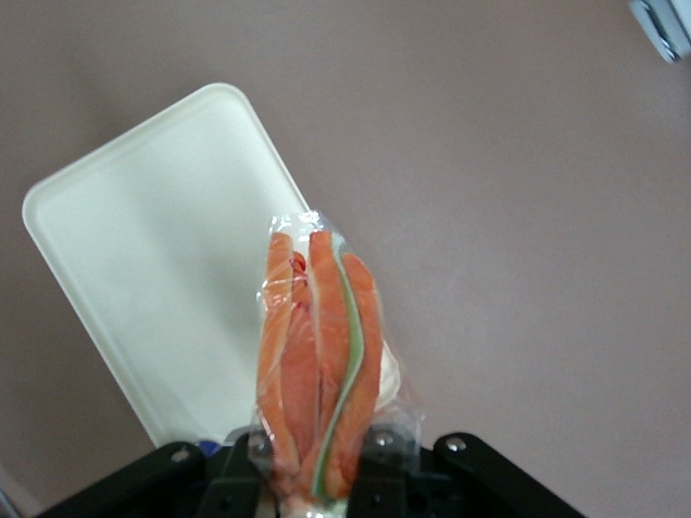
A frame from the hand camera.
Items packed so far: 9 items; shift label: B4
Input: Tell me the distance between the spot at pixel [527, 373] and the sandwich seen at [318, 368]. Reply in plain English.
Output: approx 38.7cm
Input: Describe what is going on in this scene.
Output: A black gripper at the bottom of the view is at a clear plastic package with orange and green layers inside. Behind it, an empty white tray lies on a plain greyish-brown surface. A small part of a pale object shows in the top right corner.
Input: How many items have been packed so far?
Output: So far, 9 items have been packed.
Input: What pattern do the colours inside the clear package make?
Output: Lengthwise orange bands with a green stripe
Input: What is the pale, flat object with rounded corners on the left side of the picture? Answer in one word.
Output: Tray
